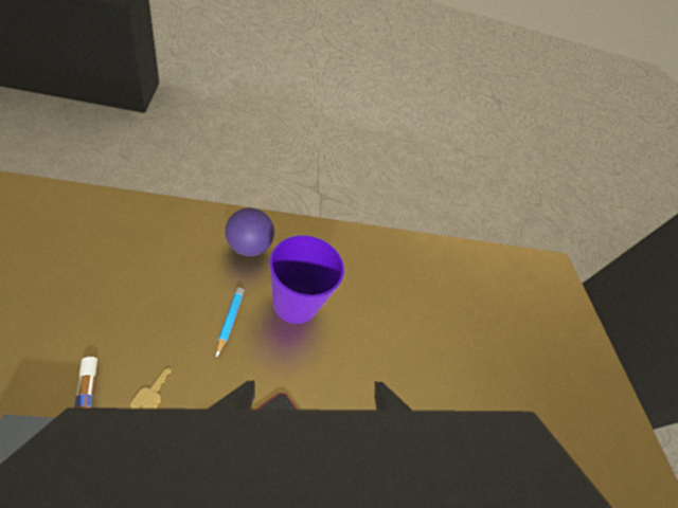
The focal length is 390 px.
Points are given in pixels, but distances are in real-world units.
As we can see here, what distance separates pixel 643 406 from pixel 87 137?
2398 millimetres

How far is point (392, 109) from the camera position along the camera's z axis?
2.558 meters

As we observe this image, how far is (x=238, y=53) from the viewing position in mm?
2505

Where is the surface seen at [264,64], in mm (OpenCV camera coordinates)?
(-486, -1237, 2504)

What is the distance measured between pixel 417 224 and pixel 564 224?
970 millimetres

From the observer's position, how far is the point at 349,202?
1.919 m

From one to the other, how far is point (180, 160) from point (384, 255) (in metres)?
1.519

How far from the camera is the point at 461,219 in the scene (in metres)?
2.054

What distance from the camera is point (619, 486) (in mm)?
476

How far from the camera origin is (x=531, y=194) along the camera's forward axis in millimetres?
2362

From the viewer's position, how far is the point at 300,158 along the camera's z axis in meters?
2.031

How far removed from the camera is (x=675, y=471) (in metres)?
1.473

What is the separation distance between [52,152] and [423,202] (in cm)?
173.6

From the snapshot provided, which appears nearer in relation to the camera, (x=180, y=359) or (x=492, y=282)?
(x=180, y=359)

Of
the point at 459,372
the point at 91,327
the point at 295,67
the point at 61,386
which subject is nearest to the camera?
the point at 61,386

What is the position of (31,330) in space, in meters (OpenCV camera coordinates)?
(-0.334, 0.083, 0.418)

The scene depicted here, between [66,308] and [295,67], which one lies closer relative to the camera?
[66,308]
